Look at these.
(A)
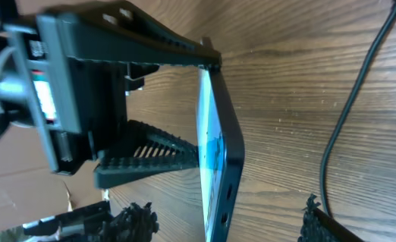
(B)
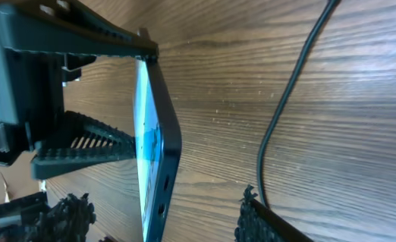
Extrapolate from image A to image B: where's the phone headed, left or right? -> left
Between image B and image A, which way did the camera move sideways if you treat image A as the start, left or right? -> right
